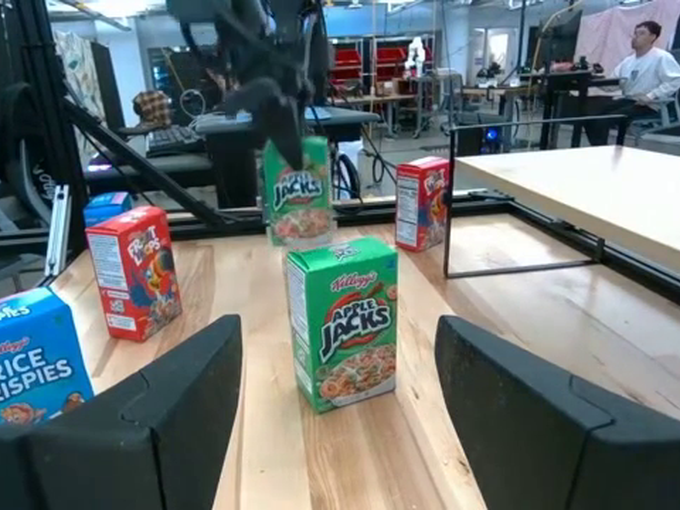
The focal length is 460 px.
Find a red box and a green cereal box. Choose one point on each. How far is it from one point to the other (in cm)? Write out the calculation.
Red box: pixel (131, 252), depth ≈ 44.0 cm
Green cereal box: pixel (342, 275), depth ≈ 31.7 cm
Offset across the image ≈ 19.2 cm
Depth offset = 44.0 − 31.7 = 12.3 cm
Straight-line distance = √(offset across the image² + depth offset²) = √(19.2² + 12.3²) = 22.8 cm
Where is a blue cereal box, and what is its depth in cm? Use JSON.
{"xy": [7, 369], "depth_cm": 26.8}
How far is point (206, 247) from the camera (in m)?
0.700
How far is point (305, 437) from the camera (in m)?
0.324
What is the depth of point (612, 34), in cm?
337.0
